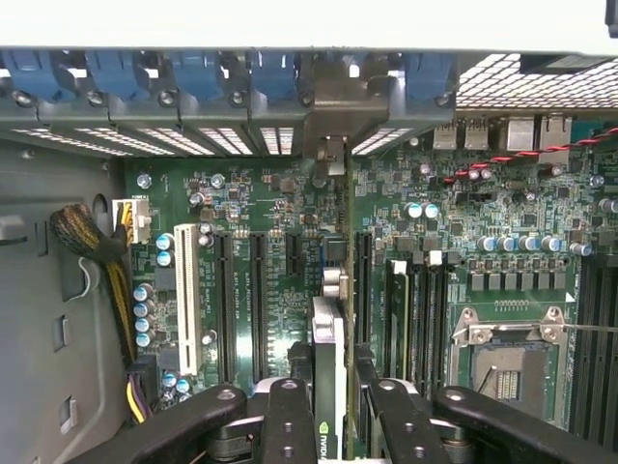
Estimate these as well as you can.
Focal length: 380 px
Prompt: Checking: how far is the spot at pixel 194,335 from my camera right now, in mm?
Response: 219

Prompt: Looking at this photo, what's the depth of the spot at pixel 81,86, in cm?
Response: 10.7

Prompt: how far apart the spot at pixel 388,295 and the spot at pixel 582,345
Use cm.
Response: 13.4

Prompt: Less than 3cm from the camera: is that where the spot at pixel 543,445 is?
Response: No

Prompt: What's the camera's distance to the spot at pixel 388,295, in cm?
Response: 22.8

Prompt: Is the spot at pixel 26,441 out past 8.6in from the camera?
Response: No

